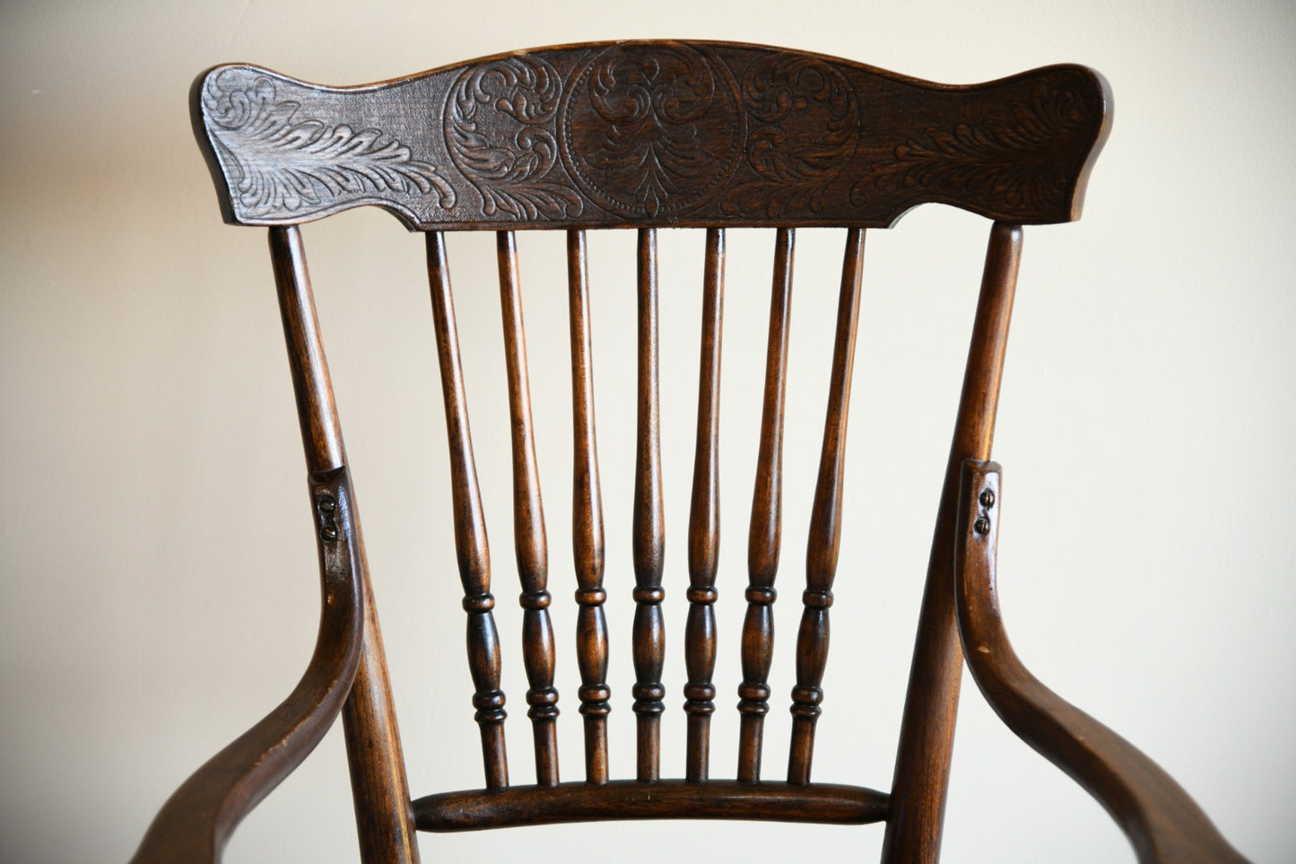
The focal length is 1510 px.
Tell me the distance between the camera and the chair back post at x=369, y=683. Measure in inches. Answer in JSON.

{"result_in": 33.8}

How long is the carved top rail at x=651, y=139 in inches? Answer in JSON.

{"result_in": 20.3}

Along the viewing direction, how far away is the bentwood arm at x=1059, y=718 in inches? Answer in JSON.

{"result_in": 29.2}

